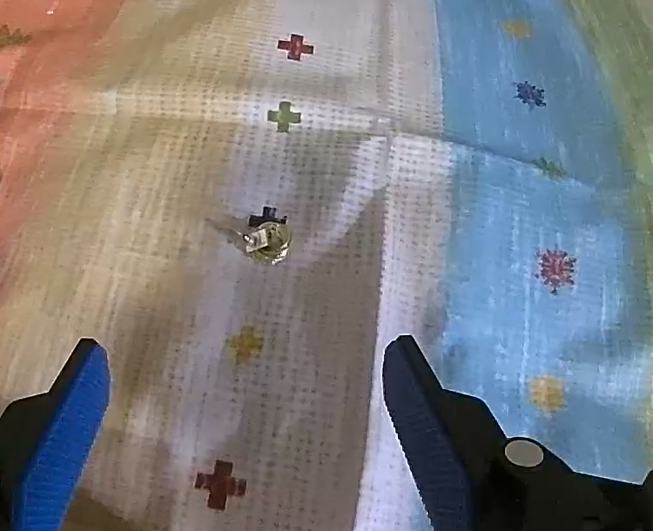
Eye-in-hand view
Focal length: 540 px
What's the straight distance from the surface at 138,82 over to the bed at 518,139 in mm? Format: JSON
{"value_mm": 210}
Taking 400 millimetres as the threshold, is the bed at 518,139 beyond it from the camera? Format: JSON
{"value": false}
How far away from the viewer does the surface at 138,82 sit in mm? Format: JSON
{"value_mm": 264}
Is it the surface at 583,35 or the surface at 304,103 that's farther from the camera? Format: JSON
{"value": "surface at 583,35"}
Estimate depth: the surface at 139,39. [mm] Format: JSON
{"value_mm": 280}
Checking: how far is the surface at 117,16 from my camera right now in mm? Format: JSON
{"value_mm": 290}
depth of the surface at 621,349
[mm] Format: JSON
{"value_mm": 231}
